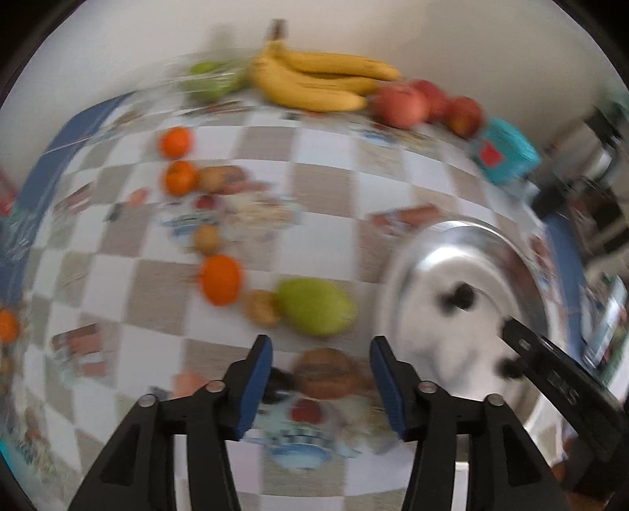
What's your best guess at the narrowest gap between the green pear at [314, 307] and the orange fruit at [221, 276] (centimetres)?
roughly 2.6 cm
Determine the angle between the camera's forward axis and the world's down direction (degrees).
roughly 25°
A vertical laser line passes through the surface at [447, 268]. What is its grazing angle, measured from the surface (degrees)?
roughly 82°
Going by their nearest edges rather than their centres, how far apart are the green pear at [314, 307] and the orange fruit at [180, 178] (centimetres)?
roughly 13.3 cm
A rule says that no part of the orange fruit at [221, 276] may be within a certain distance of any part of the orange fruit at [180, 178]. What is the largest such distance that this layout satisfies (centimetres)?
roughly 8.9 cm
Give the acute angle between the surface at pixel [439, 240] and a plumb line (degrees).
roughly 33°
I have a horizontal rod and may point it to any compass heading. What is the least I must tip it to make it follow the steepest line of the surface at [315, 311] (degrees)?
roughly 20°
